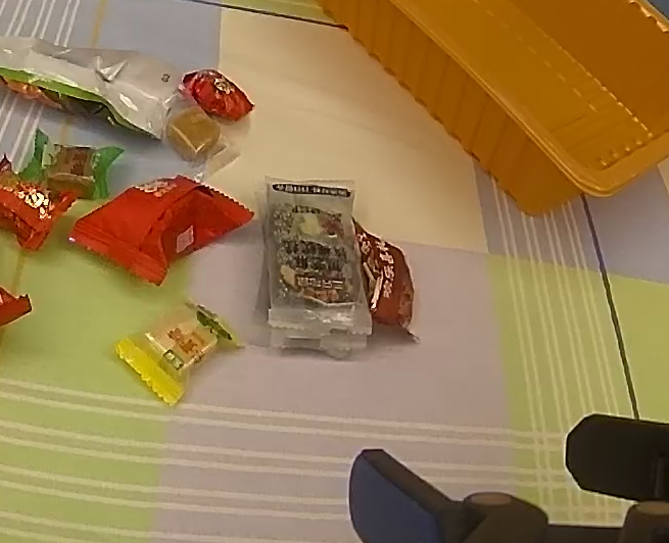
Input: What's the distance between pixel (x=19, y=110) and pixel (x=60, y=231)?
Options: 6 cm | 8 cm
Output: 8 cm
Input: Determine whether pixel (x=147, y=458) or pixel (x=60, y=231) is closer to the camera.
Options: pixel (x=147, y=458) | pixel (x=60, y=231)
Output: pixel (x=147, y=458)
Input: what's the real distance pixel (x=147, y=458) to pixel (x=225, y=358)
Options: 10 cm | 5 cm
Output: 5 cm
